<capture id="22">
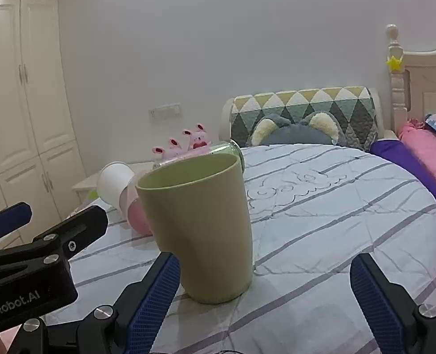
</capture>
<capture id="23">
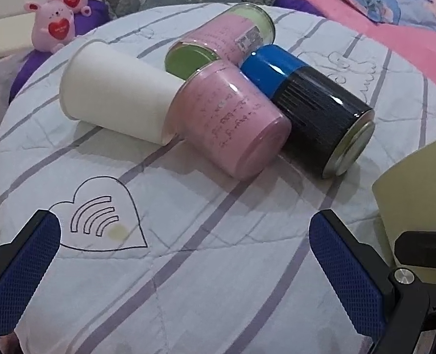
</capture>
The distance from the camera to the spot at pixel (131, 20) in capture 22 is one hundred forty-nine centimetres.
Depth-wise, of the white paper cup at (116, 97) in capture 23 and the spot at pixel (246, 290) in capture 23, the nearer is the spot at pixel (246, 290) in capture 23.
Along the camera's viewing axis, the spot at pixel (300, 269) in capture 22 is twenty-one centimetres out.
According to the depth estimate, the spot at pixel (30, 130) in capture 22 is one hundred sixty-four centimetres from the camera.
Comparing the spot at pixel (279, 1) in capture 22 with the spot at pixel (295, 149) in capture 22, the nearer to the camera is the spot at pixel (295, 149) in capture 22.
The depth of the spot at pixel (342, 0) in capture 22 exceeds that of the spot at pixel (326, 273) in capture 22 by eighty-two centimetres.
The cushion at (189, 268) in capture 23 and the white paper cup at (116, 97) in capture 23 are thirteen centimetres apart.
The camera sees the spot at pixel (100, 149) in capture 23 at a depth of twenty-three centimetres.
